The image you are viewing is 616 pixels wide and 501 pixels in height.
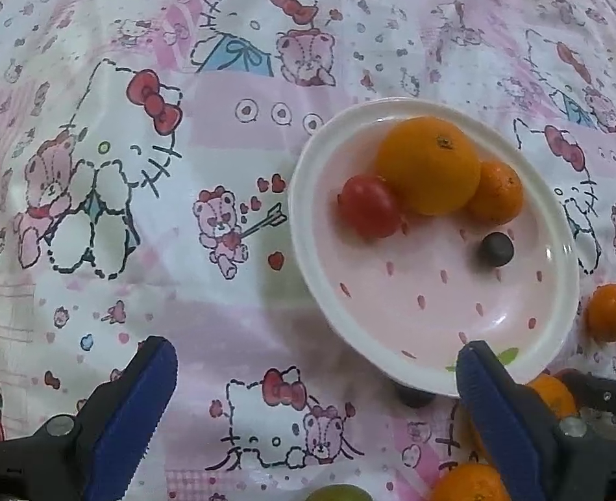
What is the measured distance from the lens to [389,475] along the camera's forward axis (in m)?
0.183

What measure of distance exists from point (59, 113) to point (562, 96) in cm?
42.9

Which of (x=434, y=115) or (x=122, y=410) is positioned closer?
(x=122, y=410)

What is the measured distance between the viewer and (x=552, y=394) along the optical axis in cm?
17.6

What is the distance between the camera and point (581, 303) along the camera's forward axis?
0.802 ft

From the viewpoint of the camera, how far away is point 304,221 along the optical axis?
0.205 m

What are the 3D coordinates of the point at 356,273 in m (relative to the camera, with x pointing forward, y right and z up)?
(0.220, 0.027, -0.013)

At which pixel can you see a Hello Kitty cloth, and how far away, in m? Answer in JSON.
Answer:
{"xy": [119, 210], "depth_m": 0.187}

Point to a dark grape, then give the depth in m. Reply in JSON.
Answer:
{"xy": [496, 249], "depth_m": 0.233}

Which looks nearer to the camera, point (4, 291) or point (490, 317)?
point (4, 291)

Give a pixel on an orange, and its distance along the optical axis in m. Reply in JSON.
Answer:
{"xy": [470, 499], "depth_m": 0.159}

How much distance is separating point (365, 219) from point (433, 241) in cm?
5.5

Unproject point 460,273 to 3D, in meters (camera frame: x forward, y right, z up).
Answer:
(0.239, 0.096, -0.015)

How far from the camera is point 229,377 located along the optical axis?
0.606 ft

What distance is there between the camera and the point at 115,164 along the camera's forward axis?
192 millimetres

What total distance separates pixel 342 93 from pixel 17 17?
11.09 inches

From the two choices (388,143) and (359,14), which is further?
(359,14)

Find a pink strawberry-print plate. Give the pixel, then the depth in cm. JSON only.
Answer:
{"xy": [443, 301], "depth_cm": 22.8}

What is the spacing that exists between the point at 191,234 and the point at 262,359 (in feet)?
0.241

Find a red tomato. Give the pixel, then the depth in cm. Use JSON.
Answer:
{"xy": [369, 206], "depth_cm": 21.8}

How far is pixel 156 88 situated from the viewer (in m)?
0.223

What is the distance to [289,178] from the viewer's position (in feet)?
0.756
